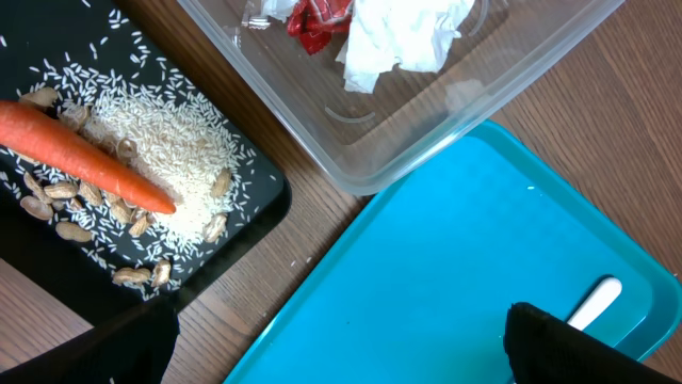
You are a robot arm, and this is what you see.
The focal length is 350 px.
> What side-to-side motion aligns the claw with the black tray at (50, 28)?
left by 20.1 centimeters
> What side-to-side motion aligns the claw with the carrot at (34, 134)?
left by 20.2 centimeters
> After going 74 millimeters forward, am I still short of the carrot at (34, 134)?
yep
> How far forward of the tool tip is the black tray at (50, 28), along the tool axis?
about 19.2 centimeters
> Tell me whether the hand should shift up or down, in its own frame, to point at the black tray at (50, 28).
up
